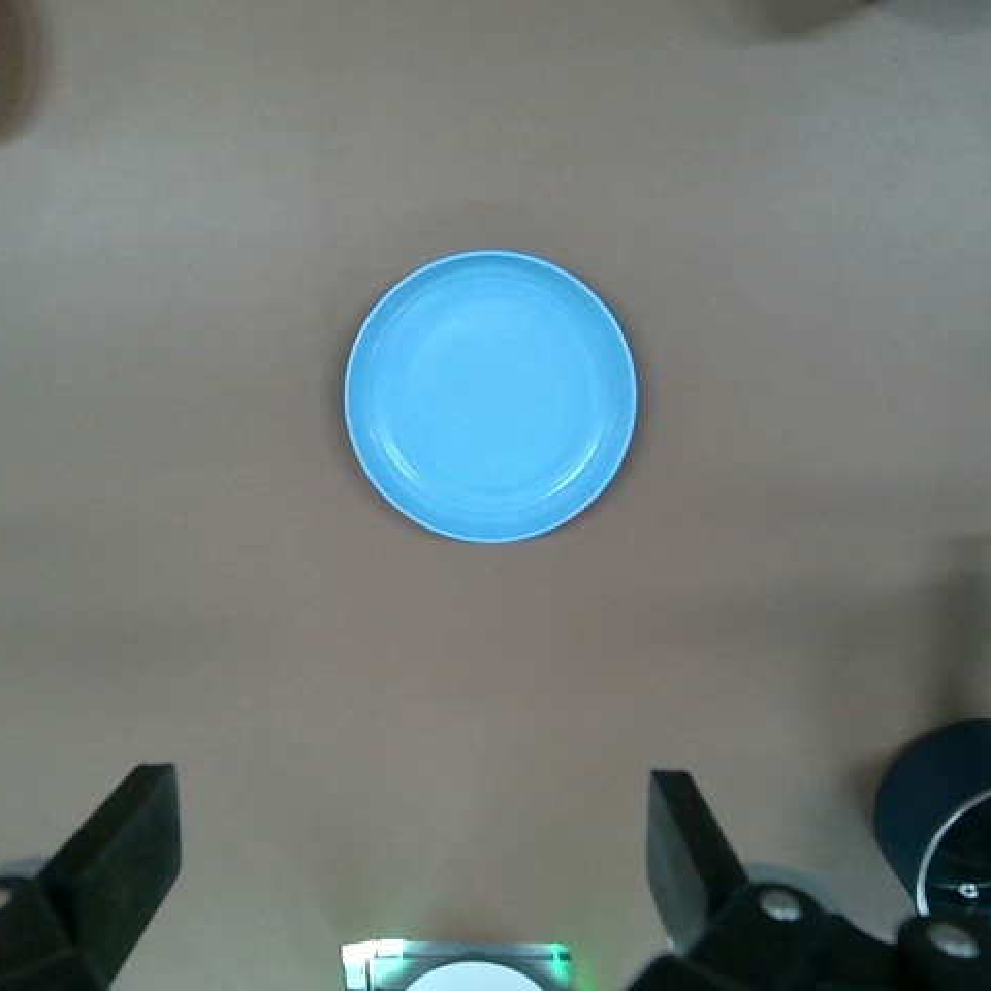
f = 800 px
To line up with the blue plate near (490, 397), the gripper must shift right.
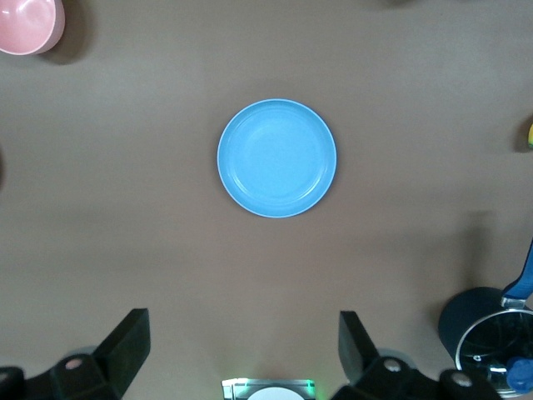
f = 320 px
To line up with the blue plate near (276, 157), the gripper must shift right.
